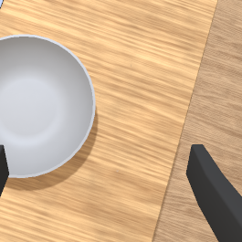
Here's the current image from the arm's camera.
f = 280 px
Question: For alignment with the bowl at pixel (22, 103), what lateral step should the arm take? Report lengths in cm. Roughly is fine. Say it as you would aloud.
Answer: Left: ten centimetres.

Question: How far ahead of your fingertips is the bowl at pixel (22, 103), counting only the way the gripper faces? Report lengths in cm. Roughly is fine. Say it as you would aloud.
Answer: Twenty centimetres.

